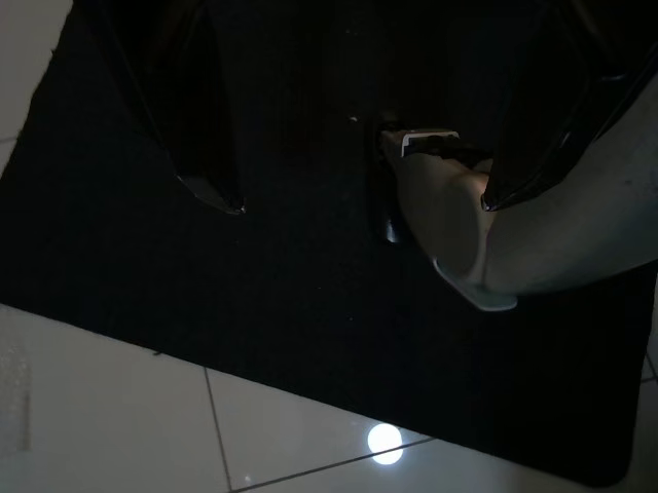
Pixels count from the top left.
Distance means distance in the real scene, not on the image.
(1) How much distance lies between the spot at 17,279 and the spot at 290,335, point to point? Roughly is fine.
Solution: 40 centimeters
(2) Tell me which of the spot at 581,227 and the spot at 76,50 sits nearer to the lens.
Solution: the spot at 581,227
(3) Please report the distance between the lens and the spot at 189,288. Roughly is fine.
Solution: 58 centimeters
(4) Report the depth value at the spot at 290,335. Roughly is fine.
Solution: 57 centimeters
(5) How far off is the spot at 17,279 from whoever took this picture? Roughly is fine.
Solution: 58 centimeters
